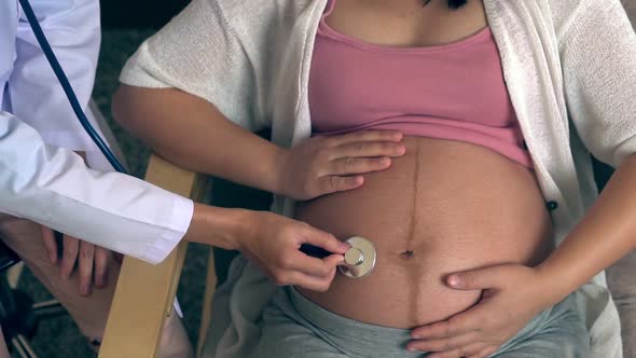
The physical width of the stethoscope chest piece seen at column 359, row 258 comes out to 2 in.
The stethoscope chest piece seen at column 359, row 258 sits 54 in from the camera.
